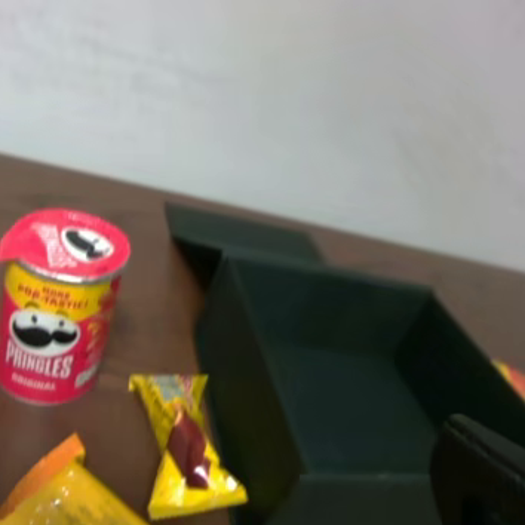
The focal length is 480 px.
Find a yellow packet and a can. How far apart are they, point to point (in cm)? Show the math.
Yellow packet: at (196, 488), depth ≈ 25.6 cm
Can: at (64, 251), depth ≈ 26.4 cm
Gap across the image ≈ 14.6 cm
Depth gap = 26.4 - 25.6 = 0.8 cm
Distance = √(gap across the image² + depth gap²) = √(14.6² + 0.8²) = 14.6 cm
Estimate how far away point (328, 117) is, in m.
0.624
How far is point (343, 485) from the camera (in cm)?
21.7
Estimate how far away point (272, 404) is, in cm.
25.1
